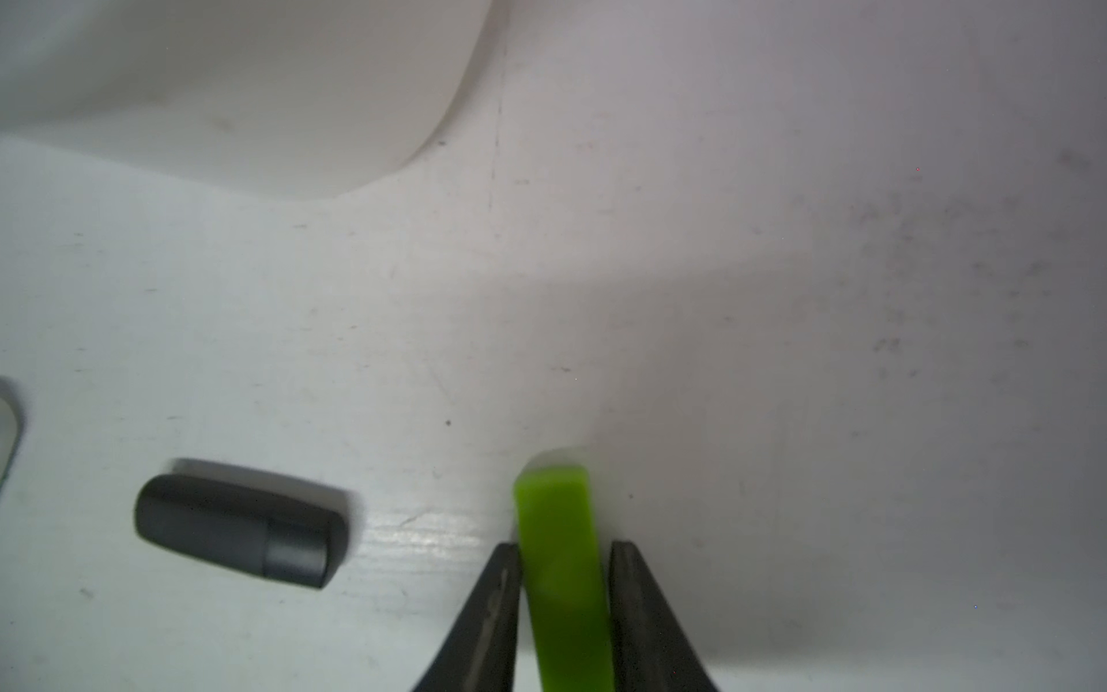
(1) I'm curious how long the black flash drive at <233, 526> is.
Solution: about 0.052 m
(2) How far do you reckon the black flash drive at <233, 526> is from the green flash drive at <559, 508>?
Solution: about 0.079 m
